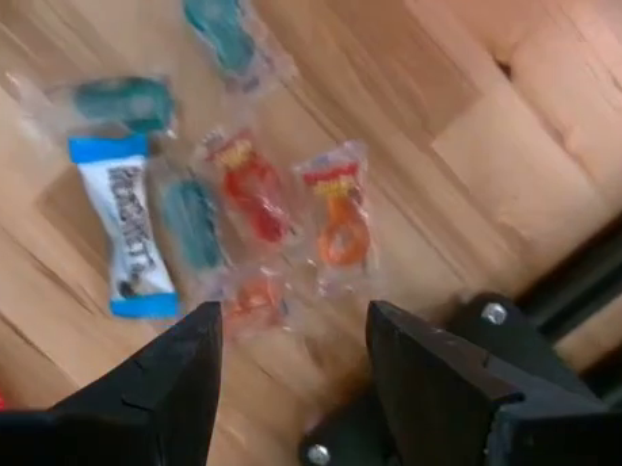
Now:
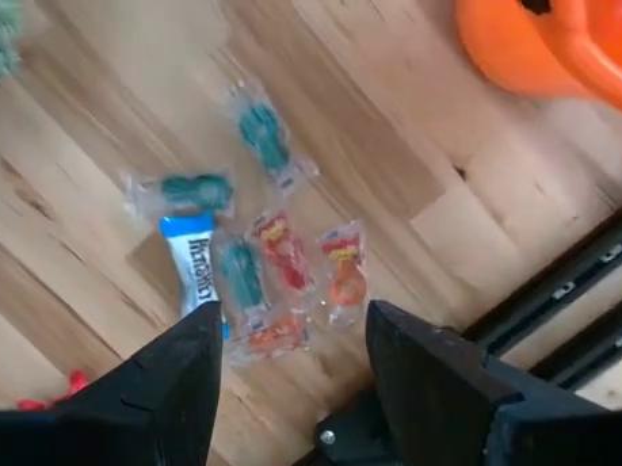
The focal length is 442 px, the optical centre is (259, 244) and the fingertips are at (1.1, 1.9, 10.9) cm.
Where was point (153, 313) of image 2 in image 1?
[76, 283]
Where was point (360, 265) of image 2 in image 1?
[360, 204]
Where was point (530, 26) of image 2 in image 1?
out of view
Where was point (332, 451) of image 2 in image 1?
out of view
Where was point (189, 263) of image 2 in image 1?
[109, 202]
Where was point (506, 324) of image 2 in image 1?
[570, 292]
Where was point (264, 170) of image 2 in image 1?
[220, 69]
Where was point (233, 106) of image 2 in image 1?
out of view
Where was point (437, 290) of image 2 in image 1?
[470, 242]
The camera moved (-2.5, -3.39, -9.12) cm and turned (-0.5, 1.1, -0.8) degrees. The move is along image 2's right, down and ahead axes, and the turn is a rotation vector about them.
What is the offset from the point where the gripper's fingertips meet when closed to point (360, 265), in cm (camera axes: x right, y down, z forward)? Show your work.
Same point in image 1: (360, 204)
Lens distortion: small
With the camera's turn undone = (360, 204) rotated by (0.5, -1.1, 0.8) degrees = (352, 202)
Disparity in y = 202 − 265 = -63 px
Pixels from centre = 202 − 244 = -42 px
Depth = (focal length × move down − pixels from centre × move ahead) / disparity = (442 × (-3.39) − (-42) × (-9.12)) / (-63) = (-1498.38 − 383.04) / (-63) = -1881.42 / (-63) = 29.9 cm
Right of the camera = (x − centre x) × depth / focal length = (360 − 259) × 29.9 / 442 = 6.8 cm
Down from the camera = (y − centre y) × depth / focal length = (265 − 244) × 29.9 / 442 = 1.4 cm
Offset = (right, down, depth) − fingertips = (6.8, 1.4, 29.9) − (1.1, 1.9, 10.9) = (5.7, -0.5, 19.0) cm
Between the fingers? no
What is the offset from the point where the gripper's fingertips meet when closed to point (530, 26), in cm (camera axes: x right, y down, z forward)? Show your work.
Same point in image 1: out of view, so can't triangulate
Depth ≈ 17.2 cm
Right of the camera ≈ 10.7 cm
Down from the camera ≈ -8.6 cm
Offset = (right, down, depth) − fingertips = (10.7, -8.6, 17.2) − (1.1, 1.9, 10.9) = (9.6, -10.5, 6.3) cm
Between the fingers? no
